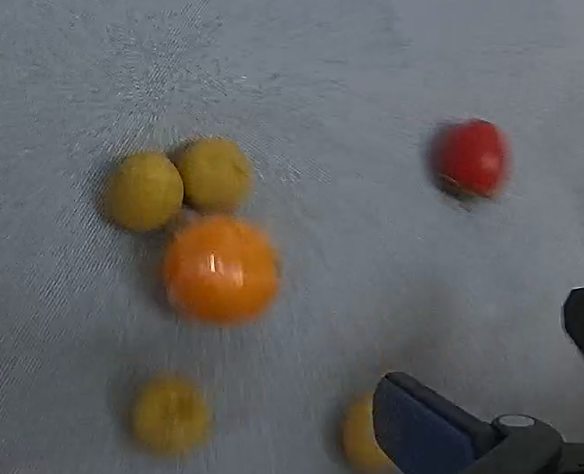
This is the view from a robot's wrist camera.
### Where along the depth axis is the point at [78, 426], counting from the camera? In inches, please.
8.0 in

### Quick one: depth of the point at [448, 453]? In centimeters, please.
11.2 cm

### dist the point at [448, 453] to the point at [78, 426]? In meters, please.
0.136 m

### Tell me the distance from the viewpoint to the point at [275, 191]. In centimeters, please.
25.0 cm

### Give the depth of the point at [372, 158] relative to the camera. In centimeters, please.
26.7 cm

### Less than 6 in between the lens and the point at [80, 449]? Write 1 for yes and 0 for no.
0

